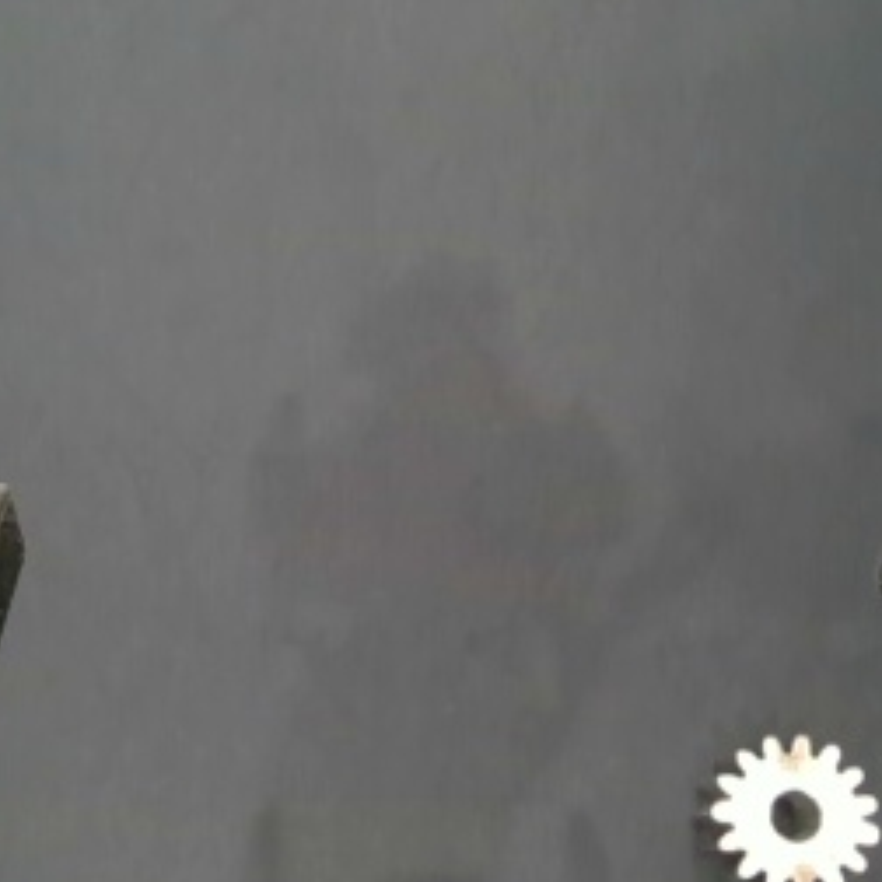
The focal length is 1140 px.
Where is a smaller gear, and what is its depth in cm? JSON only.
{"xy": [789, 813], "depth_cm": 38.9}
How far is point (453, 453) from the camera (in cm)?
42.7
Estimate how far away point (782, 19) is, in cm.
46.6
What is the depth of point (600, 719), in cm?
39.8
